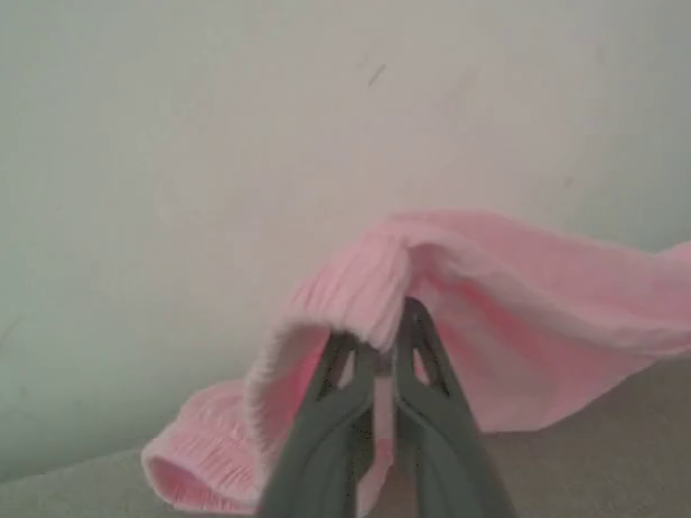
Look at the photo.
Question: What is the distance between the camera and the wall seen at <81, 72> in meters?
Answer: 0.231 m

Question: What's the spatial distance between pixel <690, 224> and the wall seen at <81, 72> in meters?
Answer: 0.413 m

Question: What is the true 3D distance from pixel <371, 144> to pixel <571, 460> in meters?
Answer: 0.187 m

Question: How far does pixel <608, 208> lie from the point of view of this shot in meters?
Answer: 0.366 m

